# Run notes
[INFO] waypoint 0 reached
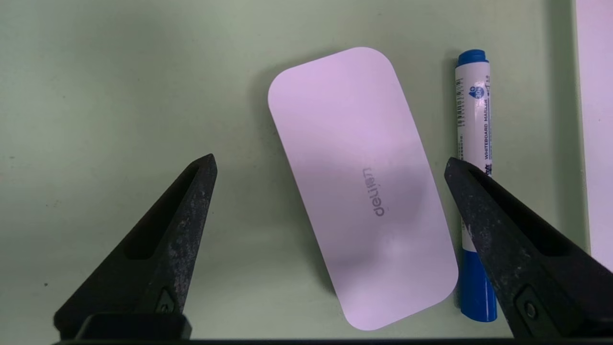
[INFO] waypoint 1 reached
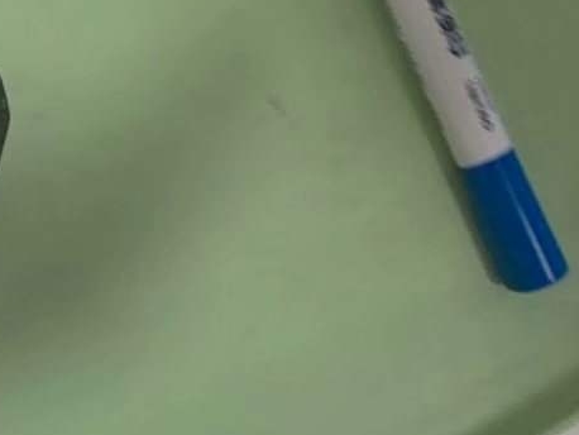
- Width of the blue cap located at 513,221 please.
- 0.017 meters
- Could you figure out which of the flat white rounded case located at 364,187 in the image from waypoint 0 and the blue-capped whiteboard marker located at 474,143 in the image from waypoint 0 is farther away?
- the blue-capped whiteboard marker
